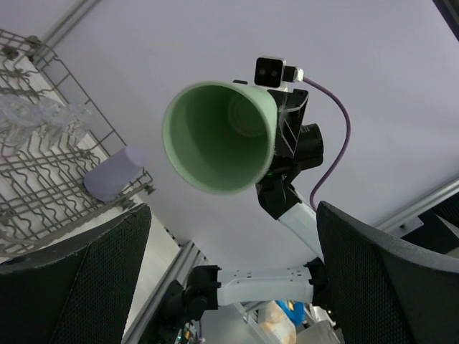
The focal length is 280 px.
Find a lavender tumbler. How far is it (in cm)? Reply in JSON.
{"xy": [104, 182], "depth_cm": 62.7}
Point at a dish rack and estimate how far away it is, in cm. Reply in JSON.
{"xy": [46, 202], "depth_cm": 52.4}
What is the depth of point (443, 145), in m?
0.76
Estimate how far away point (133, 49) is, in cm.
79.7
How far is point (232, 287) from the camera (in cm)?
55.8
